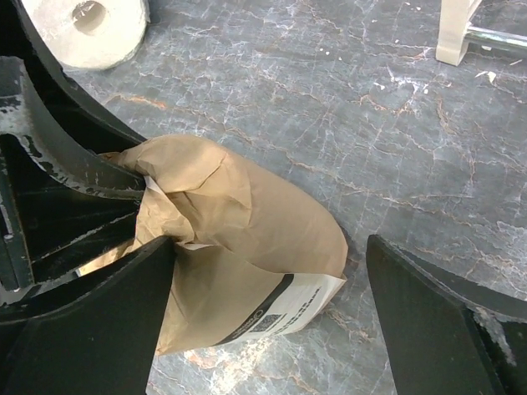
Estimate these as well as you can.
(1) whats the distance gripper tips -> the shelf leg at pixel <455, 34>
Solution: approx. 0.192 m
